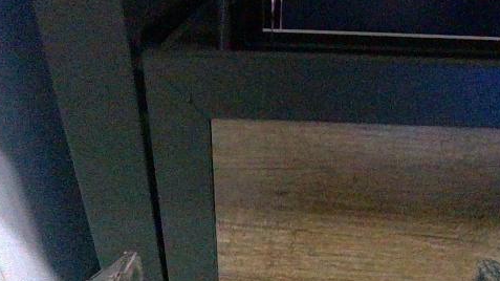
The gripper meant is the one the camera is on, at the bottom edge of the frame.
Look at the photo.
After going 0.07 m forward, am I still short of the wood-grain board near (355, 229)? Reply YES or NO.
YES.
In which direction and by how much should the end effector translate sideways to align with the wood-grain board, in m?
0.039 m right.
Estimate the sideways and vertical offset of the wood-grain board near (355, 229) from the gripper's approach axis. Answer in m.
0.039 m right, 0.069 m down.
